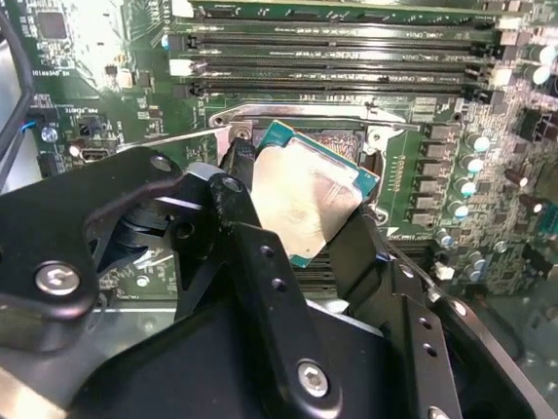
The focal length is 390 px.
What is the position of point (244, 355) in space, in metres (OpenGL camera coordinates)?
(-0.006, -0.026, -0.067)

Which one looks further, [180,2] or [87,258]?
[180,2]

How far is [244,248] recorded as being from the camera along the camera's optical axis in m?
0.082

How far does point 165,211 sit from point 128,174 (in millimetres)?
14

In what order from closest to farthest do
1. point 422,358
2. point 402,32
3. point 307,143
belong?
1. point 422,358
2. point 307,143
3. point 402,32

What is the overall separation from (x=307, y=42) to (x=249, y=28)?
2.7cm

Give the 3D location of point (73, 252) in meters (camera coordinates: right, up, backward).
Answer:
(-0.035, -0.007, -0.064)

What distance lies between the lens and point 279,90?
0.628 feet

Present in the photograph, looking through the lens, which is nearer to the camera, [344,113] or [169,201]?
[169,201]

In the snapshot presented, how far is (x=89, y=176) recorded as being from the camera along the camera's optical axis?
0.274 ft

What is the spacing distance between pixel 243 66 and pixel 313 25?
0.037m

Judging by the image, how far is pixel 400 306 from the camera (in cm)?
9.7

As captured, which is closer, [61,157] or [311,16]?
[311,16]

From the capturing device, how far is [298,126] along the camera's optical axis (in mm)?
201

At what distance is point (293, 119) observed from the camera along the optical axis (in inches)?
7.84

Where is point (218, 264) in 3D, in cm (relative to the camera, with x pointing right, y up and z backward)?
(-1.4, -1.3, -9.0)

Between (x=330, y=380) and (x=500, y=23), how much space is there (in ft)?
0.585

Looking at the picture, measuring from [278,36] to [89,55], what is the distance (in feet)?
0.295

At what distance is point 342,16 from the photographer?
0.165m

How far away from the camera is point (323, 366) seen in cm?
6.4

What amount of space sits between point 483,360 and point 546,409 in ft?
0.050

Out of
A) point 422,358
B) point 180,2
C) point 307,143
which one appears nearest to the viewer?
point 422,358

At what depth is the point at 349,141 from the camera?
0.205 m
